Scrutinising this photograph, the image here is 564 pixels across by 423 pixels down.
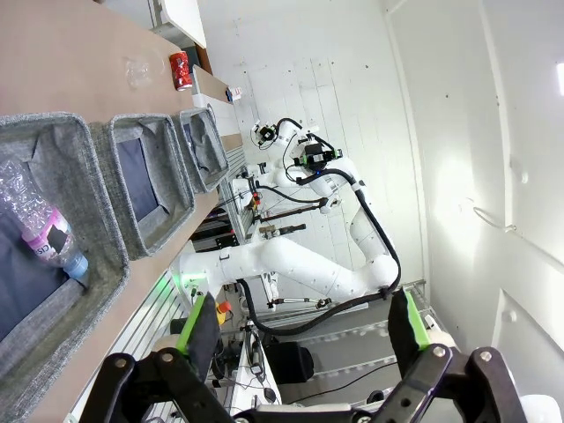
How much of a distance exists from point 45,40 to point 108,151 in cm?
22.2

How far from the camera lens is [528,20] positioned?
126.9 cm

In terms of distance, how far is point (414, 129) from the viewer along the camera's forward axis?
3411mm

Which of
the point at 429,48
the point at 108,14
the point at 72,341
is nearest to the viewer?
the point at 72,341

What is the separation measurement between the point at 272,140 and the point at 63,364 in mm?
1935

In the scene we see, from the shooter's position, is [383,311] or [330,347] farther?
[383,311]

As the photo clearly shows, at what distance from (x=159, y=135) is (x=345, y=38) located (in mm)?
3319

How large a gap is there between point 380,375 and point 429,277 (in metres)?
1.465

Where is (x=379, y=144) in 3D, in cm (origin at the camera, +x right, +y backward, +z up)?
(109.8, -354.7, 84.5)

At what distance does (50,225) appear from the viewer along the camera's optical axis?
0.911 feet

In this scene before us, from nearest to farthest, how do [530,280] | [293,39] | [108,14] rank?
[108,14], [530,280], [293,39]

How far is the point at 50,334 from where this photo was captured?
0.274 metres

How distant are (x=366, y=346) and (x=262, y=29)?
3.805 metres

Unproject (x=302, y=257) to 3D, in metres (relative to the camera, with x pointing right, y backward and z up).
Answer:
(0.053, -0.944, -0.122)

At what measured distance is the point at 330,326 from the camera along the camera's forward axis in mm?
3778

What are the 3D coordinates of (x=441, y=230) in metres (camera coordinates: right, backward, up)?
(1.724, -3.250, -0.151)

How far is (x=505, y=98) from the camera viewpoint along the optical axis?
177.3 cm

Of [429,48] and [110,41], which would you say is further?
[429,48]

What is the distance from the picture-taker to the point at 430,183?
3.303 metres

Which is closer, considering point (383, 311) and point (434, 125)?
point (434, 125)

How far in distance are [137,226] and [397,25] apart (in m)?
3.741

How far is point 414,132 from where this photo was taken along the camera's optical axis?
3.424 metres

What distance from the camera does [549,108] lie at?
4.515 ft
